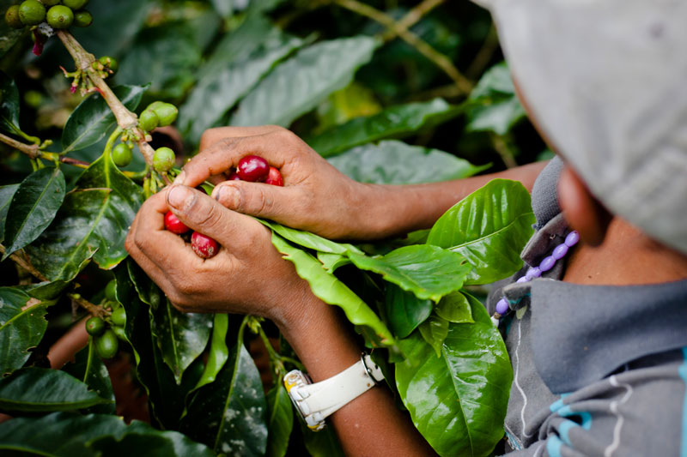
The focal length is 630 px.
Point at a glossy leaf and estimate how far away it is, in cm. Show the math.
Location: (148, 345)
Edges: (127, 262), (170, 427)
Size in the image = √((170 − 127)² + (427 − 262)²) = 171 px
Physical size ≈ 11.7 cm
Distance = focal length × physical size / size in the image = 630 × 11.7 / 171 = 43.1 cm
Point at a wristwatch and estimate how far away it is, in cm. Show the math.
Location: (330, 390)
Edges: (294, 405), (380, 369)
Size in the image = √((380 − 294)² + (405 − 369)²) = 93 px
Physical size ≈ 6.0 cm
Distance = focal length × physical size / size in the image = 630 × 6.0 / 93 = 40.6 cm
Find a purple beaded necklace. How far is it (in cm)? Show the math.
Location: (538, 271)
Edges: (491, 318), (577, 232)
Size in the image = √((577 − 491)² + (318 − 232)²) = 122 px
Physical size ≈ 7.8 cm
Distance = focal length × physical size / size in the image = 630 × 7.8 / 122 = 40.3 cm
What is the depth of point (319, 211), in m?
0.409
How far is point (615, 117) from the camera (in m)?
0.249
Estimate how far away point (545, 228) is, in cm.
40.0
